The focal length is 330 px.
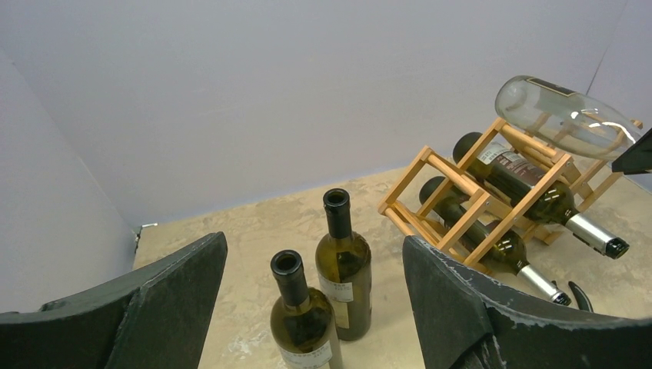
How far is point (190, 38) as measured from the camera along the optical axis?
567 millimetres

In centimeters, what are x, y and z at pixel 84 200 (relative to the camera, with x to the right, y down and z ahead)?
(-47.7, 2.8, 63.8)

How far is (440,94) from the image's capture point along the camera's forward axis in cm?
75.5

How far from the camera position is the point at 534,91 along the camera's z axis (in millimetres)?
538

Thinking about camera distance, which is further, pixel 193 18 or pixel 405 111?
pixel 405 111

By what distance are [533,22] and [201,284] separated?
0.846 metres

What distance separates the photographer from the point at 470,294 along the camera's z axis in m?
0.080

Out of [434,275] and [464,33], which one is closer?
[434,275]

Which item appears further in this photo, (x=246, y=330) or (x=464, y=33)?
(x=464, y=33)

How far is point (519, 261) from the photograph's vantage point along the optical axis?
1.674ft

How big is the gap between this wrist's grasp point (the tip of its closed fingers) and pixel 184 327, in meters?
0.062

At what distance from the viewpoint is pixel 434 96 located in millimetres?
756

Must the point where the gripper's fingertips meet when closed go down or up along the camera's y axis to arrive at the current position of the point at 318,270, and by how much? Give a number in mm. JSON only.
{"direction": "down", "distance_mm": 86}

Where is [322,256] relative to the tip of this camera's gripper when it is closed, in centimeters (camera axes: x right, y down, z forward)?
(-0.2, 6.5, 27.4)

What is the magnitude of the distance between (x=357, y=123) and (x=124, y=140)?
482 millimetres

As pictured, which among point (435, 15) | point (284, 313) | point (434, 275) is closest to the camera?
point (434, 275)

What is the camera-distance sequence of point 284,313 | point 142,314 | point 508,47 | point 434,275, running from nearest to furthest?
1. point 142,314
2. point 434,275
3. point 284,313
4. point 508,47

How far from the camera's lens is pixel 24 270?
0.471m

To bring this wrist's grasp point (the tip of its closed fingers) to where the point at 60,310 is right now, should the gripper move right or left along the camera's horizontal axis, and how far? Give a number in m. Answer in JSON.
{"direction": "left", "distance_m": 0.047}

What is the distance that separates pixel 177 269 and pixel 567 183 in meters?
0.603

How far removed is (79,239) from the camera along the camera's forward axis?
0.599m

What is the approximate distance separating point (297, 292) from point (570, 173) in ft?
1.527

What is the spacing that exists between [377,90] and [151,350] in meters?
0.690

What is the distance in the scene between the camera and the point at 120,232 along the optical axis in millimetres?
737

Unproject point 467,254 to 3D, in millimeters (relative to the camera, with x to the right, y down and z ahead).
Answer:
(225, 113, 542)

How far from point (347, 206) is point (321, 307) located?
11.5 centimetres

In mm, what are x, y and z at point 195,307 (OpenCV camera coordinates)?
(-46, 42, 114)
